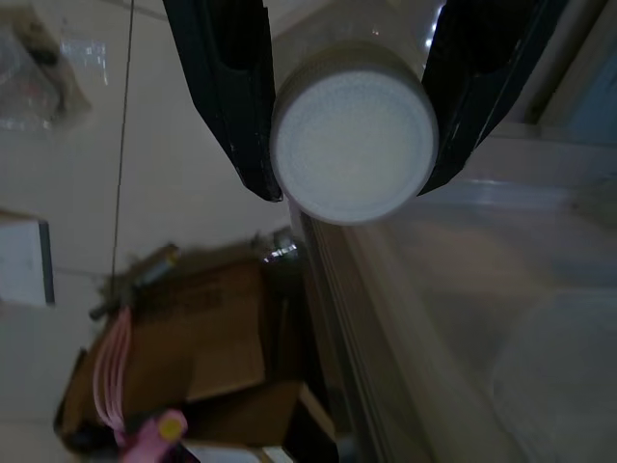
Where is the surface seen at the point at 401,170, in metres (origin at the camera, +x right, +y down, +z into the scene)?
(0.020, -0.015, 0.080)

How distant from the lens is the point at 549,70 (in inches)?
31.48

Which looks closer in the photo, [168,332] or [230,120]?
[230,120]

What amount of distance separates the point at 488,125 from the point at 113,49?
2.561 feet

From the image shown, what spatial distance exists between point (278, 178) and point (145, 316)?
89.2cm

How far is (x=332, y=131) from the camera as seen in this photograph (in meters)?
0.08

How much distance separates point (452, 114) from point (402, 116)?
0.043 feet

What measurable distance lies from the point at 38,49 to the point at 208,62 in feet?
2.52

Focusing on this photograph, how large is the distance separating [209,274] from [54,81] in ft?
1.65

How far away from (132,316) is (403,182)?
0.92m

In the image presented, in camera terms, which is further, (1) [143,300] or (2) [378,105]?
(1) [143,300]

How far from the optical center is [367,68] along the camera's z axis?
2.72 inches

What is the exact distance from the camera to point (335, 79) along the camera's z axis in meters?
0.07

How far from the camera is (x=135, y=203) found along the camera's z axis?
0.86m

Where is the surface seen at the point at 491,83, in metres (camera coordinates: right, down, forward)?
(0.034, -0.029, 0.070)

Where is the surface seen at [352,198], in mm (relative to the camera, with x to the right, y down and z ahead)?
(10, -9, 85)

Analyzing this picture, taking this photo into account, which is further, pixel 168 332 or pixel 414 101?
pixel 168 332

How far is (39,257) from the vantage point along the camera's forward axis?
0.85 m

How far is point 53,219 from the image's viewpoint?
849 millimetres

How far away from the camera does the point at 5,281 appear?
87.3 centimetres

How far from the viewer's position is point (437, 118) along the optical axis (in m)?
0.09
